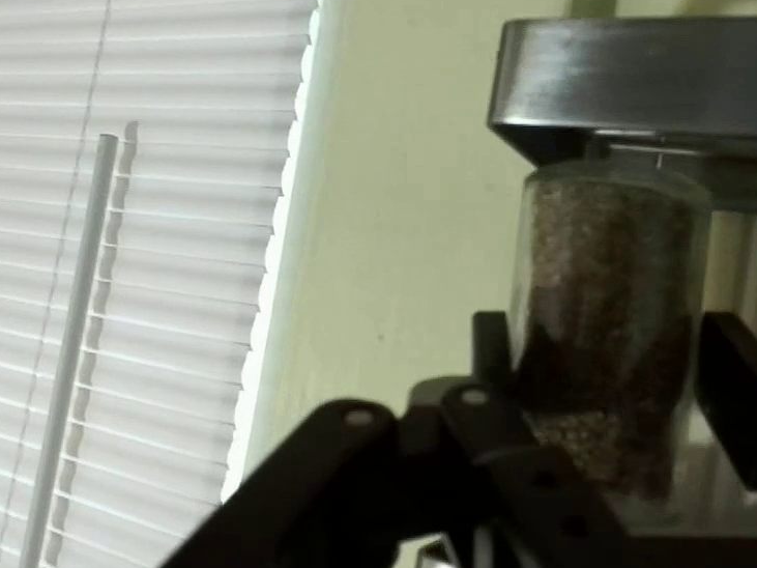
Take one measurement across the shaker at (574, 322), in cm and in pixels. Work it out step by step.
Physical size: about 3.8 cm
Edges: (507, 314), (693, 338)
Size in the image = sqrt((693 - 507)^2 + (338 - 314)^2) = 188 px
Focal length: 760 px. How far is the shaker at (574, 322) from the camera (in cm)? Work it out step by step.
Distance = focal length * physical size / size in the image = 760 * 3.8 / 188 = 15.4 cm
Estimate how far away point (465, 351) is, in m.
0.244
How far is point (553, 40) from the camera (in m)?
0.173
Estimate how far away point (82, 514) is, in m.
0.439
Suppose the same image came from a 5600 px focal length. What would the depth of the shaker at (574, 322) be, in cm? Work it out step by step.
Distance = focal length * physical size / size in the image = 5600 * 3.8 / 188 = 113.2 cm
